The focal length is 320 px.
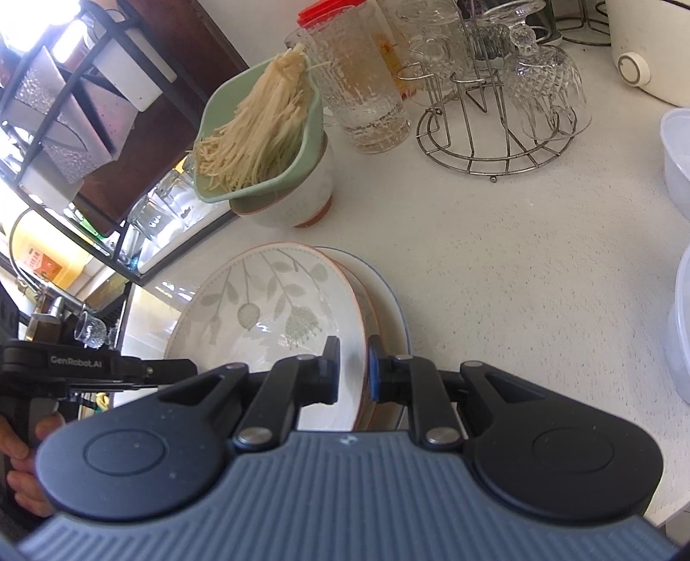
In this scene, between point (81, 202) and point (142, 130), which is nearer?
point (142, 130)

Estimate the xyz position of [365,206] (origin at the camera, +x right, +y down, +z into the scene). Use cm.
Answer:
(1.4, -5.6, 30.3)

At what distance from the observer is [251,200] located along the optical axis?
0.870 ft

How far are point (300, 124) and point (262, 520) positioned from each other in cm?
23.5

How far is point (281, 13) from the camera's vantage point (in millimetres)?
334

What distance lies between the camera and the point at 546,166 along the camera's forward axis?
0.230 m

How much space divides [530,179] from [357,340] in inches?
8.07

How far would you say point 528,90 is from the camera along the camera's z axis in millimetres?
188

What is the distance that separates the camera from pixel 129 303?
46.5 cm

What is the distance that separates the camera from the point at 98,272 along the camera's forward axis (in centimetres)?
66.0

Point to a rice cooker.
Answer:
[643,61]

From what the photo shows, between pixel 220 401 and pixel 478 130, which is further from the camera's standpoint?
pixel 478 130

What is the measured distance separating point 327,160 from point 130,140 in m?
0.300

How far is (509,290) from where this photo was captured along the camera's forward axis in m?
0.197

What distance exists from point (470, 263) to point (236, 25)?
0.429 metres

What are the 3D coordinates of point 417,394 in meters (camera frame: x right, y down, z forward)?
(0.016, 0.032, 0.073)

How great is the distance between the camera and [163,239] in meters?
0.469

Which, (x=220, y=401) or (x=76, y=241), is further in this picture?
(x=76, y=241)

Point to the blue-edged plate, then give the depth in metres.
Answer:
(395, 311), 0.180 metres
